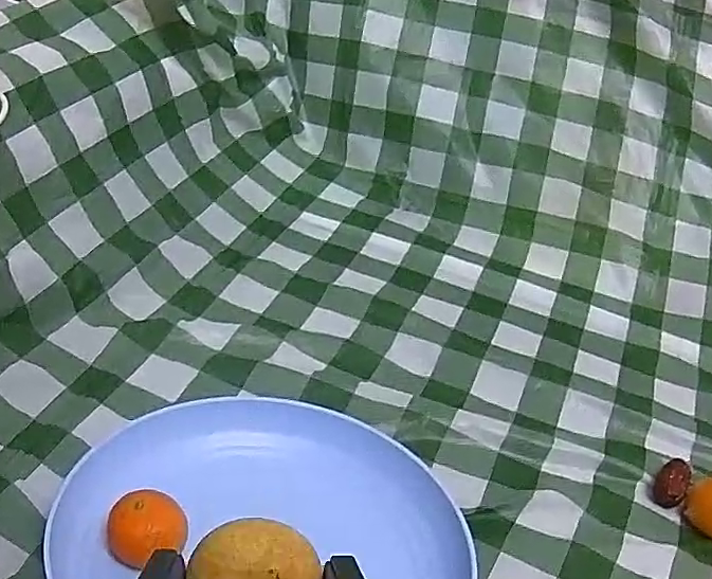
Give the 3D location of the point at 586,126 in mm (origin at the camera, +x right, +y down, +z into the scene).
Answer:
(205, -146, 672)

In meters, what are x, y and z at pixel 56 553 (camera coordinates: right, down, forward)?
(-0.131, 0.115, 0.317)

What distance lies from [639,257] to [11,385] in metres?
0.50

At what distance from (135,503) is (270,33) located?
526 mm

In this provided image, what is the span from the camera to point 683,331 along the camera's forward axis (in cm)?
59.8

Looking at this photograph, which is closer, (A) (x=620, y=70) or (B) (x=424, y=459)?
(B) (x=424, y=459)

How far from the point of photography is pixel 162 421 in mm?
403

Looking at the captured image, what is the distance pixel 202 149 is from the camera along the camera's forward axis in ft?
2.11

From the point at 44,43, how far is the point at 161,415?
30.5 cm

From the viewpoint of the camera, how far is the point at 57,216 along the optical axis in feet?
1.62

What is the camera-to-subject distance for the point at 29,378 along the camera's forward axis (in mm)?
426

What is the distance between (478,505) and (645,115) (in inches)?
16.26

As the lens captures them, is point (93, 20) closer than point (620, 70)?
Yes

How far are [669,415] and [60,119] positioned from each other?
1.525ft

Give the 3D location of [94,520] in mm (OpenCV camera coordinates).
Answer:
(-125, 110, 353)

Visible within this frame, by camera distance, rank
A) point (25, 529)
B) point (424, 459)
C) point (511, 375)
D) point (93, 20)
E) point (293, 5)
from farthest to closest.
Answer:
point (293, 5) > point (93, 20) > point (511, 375) > point (424, 459) > point (25, 529)

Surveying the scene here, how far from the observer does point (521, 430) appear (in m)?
0.48

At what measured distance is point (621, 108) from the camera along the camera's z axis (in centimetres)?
66.7

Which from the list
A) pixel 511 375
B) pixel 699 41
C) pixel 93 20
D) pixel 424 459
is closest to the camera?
pixel 424 459

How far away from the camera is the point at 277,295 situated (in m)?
0.57

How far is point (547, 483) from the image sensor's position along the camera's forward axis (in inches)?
17.50

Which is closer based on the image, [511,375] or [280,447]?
[280,447]

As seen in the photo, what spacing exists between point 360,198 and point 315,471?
341 mm
